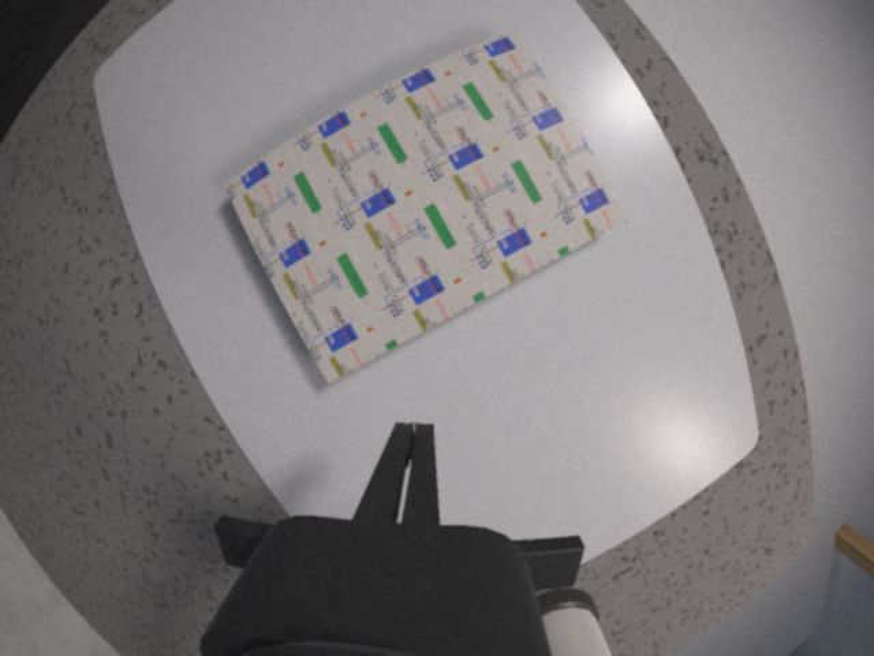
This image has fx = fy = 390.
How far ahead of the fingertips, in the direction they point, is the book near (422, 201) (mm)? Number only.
83
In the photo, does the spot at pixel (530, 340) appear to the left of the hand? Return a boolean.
false
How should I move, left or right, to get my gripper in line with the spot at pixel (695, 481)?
right
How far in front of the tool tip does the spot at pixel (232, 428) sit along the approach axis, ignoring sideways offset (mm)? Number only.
100
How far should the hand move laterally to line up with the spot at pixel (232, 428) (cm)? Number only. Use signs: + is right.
-15.5
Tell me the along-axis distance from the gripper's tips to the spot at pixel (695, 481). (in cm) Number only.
10.8
